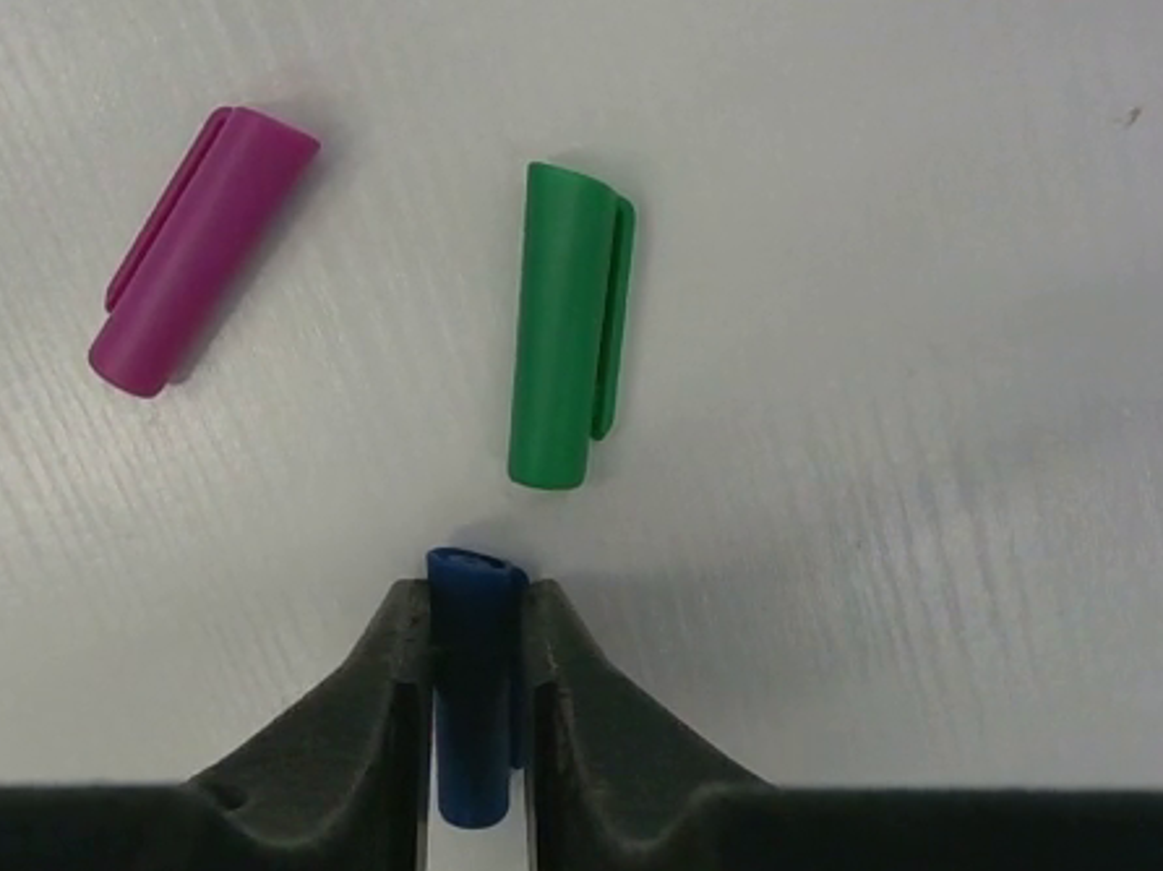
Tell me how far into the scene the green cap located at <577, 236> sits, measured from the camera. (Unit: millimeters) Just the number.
128
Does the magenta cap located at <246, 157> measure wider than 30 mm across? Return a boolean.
false
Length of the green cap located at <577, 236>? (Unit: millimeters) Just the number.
41
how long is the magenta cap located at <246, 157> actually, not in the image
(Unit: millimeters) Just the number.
41
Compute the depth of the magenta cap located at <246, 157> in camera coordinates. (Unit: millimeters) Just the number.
128
